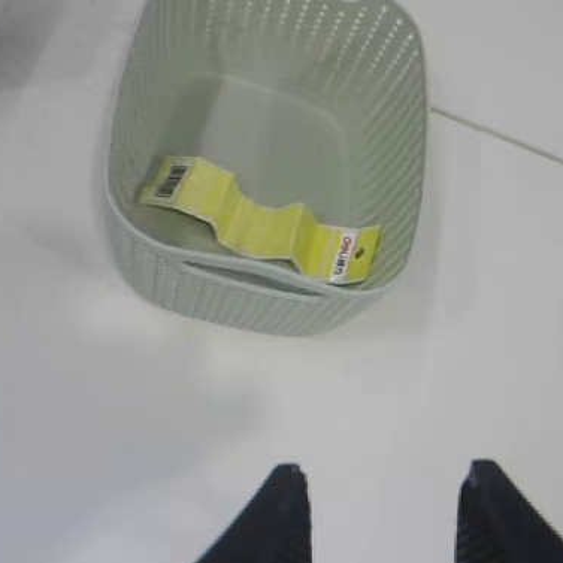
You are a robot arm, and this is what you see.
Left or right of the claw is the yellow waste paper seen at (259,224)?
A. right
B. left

B

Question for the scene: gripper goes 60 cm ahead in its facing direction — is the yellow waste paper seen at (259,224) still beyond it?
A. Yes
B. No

B

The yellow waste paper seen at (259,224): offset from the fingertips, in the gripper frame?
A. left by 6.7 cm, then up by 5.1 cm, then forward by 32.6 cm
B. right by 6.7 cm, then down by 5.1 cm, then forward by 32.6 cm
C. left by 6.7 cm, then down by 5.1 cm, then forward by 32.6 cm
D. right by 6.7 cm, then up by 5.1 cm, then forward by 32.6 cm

C

